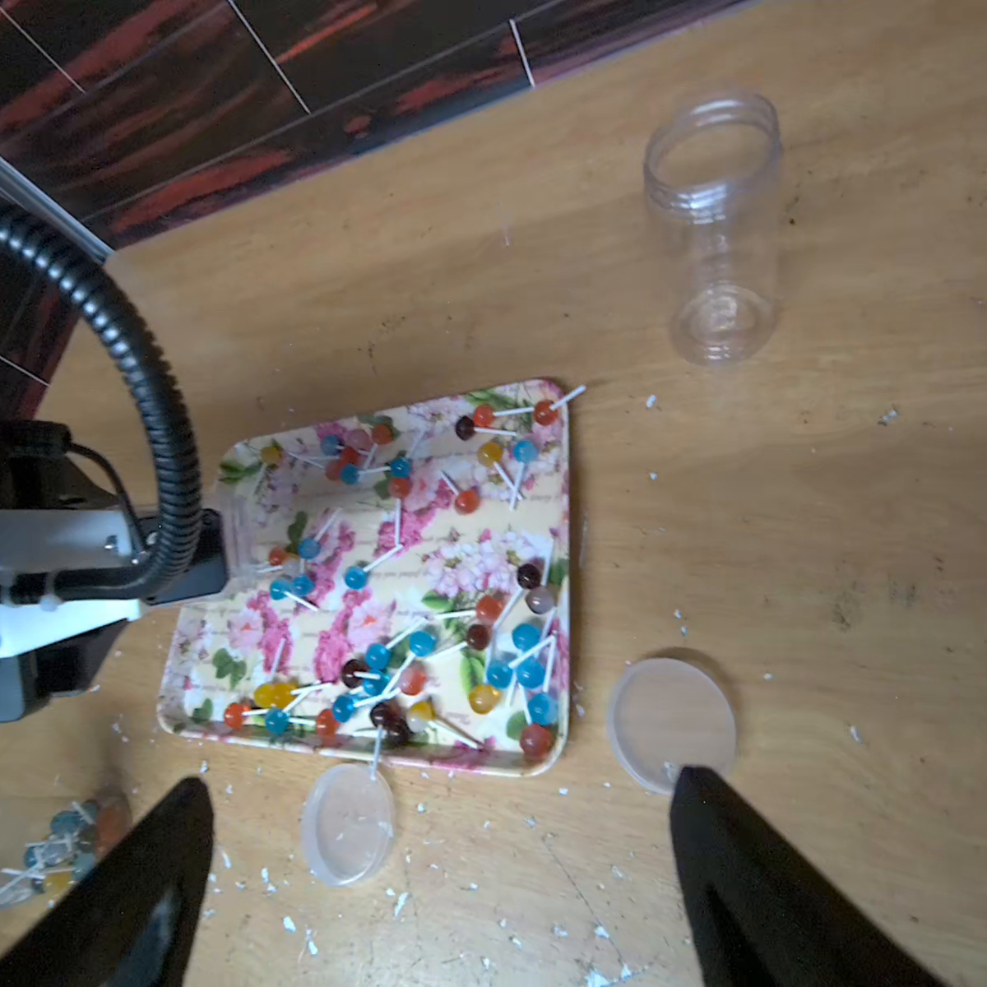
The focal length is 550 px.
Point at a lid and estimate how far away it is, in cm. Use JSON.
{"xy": [672, 724], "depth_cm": 25.3}
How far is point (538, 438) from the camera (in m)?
0.345
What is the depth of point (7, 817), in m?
0.335
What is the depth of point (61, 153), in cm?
68.6
